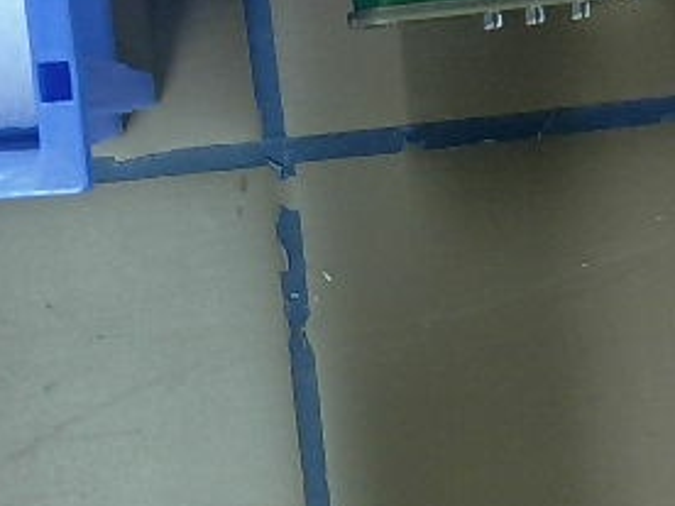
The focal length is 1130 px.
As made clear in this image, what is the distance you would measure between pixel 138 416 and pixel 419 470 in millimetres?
116

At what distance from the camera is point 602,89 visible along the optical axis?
0.441 meters

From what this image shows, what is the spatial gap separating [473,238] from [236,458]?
0.428ft

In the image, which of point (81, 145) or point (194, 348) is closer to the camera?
point (81, 145)

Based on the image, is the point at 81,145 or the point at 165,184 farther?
the point at 165,184

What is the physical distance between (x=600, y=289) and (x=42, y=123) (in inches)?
9.53

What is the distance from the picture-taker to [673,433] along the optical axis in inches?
18.07

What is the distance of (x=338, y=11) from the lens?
1.428ft

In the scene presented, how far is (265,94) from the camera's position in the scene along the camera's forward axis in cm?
43.9

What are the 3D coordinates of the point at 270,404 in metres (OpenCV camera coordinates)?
(-0.027, 0.061, 0.454)

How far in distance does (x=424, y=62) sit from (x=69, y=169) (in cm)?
18.2

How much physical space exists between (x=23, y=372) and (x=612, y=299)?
23.7 centimetres

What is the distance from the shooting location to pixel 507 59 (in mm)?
439

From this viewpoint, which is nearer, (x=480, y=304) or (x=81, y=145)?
(x=81, y=145)

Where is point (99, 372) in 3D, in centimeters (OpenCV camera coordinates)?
(-9.5, 4.8, 45.1)

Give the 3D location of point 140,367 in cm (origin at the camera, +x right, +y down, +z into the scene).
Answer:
(-7.9, 4.6, 45.1)

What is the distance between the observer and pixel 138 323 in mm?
449

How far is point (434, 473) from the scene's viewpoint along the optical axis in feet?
1.506

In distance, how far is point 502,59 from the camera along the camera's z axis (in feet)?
1.441

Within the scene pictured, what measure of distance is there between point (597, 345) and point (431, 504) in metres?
0.093

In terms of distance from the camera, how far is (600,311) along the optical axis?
452mm
